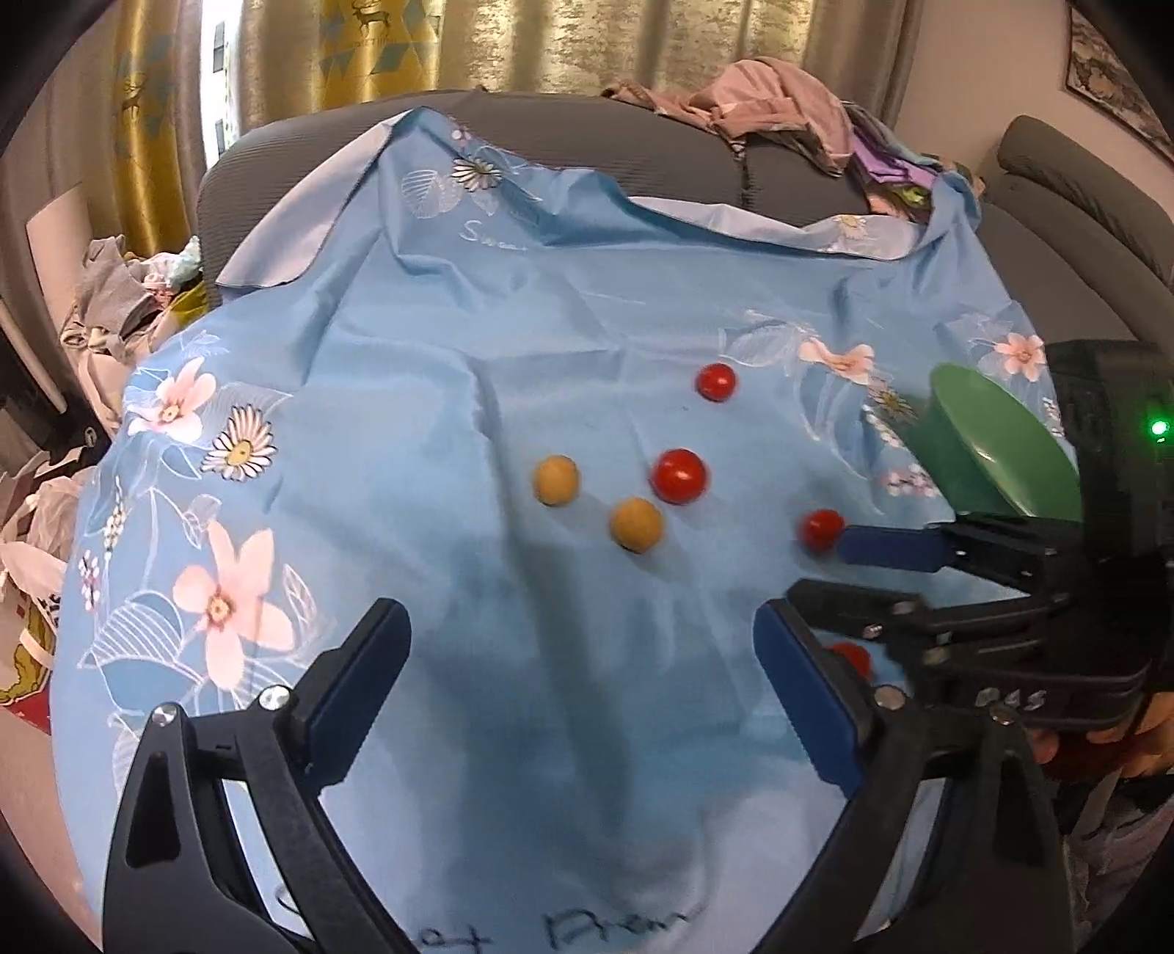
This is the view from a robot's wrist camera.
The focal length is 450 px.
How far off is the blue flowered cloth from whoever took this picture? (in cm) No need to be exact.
Around 35 centimetres

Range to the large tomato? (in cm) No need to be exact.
Around 24 centimetres

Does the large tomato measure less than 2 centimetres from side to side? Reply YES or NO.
NO

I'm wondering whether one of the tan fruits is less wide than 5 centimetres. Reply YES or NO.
YES

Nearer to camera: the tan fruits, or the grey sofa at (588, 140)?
The tan fruits

